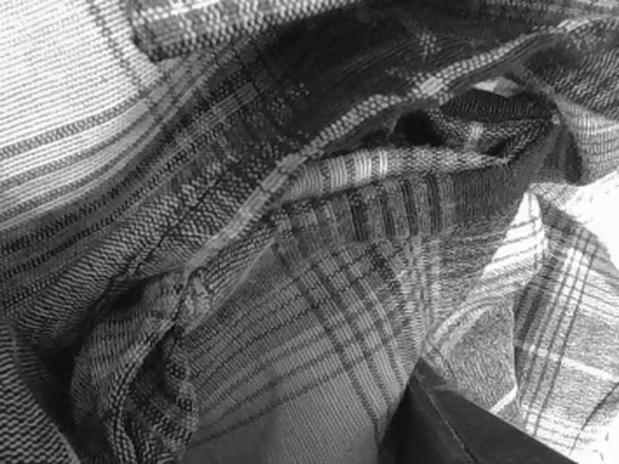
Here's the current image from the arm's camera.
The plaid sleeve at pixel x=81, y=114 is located 88 millimeters from the end effector's fingertips.
